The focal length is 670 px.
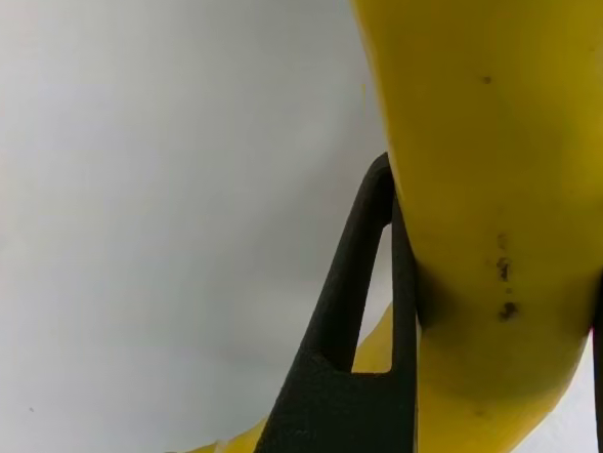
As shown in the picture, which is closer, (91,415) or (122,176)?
(122,176)

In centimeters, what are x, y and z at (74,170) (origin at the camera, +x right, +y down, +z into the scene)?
(-7.4, -1.9, 24.2)

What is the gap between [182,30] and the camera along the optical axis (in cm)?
21.3

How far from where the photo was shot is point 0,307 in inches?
10.72

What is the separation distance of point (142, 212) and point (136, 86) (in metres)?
0.043

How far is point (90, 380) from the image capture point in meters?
0.274

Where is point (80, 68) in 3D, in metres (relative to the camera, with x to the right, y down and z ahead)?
(-0.069, -0.051, 0.227)

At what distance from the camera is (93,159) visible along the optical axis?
0.238m

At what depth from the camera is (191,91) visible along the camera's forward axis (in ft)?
0.719

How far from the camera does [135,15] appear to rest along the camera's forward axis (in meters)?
0.216

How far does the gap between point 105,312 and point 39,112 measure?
7.4 centimetres

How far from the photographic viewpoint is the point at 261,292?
23.9 centimetres

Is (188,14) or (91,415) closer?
(188,14)

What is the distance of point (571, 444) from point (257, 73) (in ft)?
0.541

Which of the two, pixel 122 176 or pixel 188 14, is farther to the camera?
pixel 122 176

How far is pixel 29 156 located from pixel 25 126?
0.010 meters

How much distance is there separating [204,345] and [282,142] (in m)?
0.083

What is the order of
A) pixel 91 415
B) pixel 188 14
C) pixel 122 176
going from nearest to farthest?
pixel 188 14 → pixel 122 176 → pixel 91 415

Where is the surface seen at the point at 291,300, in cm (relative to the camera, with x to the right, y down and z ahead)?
(-0.2, 2.6, 23.6)

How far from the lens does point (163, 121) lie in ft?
0.741

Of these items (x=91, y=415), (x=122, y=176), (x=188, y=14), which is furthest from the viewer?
(x=91, y=415)

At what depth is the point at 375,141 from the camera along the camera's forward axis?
0.207 metres

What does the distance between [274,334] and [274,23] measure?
10.7 cm
